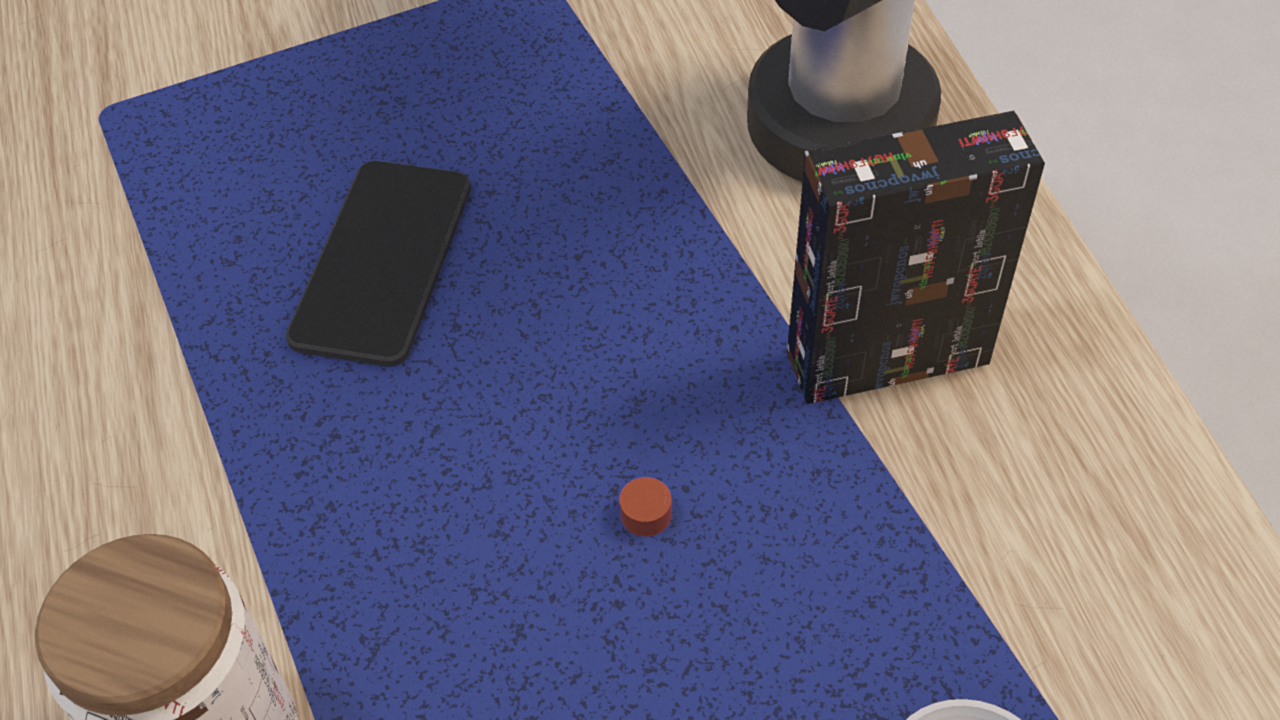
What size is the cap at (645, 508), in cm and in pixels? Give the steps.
Real size ≈ 2.9 cm
Endpoints: (645, 477), (645, 536)
Size in pixels = 536 - 477 = 59 px
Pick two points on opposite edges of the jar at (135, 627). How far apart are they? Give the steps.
Real size ≈ 8.2 cm
Endpoints: (36, 627), (255, 627)
Size in pixels = 255 - 36 = 219 px
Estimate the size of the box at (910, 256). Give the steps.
Real size ≈ 11.3 cm
Endpoints: (793, 280), (1025, 234)
Size in pixels = √((1025 - 793)² + (280 - 234)²) = 237 px
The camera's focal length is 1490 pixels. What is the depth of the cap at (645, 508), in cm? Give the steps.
Depth = focal length × real size / size in pixels = 1490 × 2.9 / 59 = 73.2 cm
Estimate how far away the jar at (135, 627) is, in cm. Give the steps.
Depth = focal length × real size / size in pixels = 1490 × 8.2 / 219 = 55.8 cm
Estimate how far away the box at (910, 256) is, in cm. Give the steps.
Depth = focal length × real size / size in pixels = 1490 × 11.3 / 237 = 71.0 cm
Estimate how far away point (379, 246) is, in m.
0.847
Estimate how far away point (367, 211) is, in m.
0.863
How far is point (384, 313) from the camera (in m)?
0.817
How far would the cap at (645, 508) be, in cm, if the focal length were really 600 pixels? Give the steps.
Depth = focal length × real size / size in pixels = 600 × 2.9 / 59 = 29.5 cm
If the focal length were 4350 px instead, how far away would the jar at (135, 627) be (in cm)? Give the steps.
Depth = focal length × real size / size in pixels = 4350 × 8.2 / 219 = 162.9 cm
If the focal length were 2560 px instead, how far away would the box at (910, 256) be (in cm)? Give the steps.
Depth = focal length × real size / size in pixels = 2560 × 11.3 / 237 = 122.1 cm
